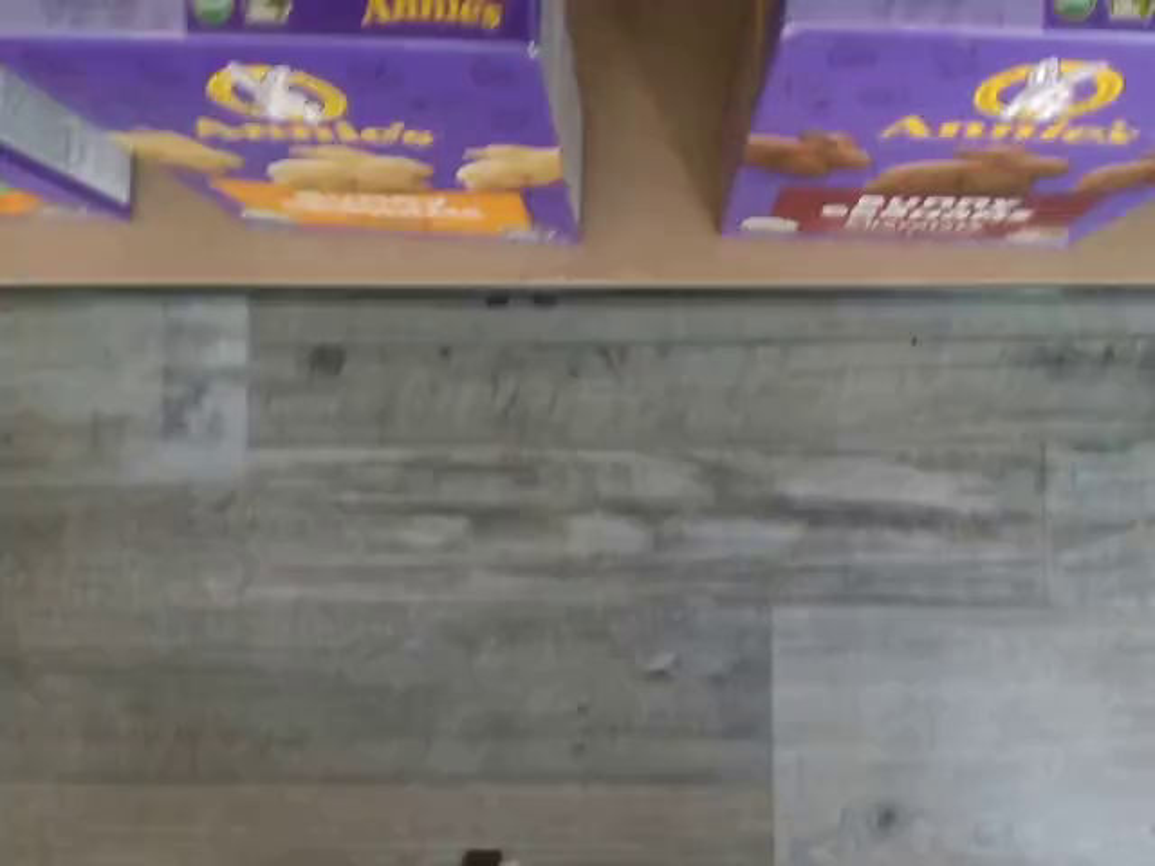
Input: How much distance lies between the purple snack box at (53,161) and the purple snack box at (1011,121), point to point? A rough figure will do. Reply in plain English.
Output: The distance is about 32 centimetres.
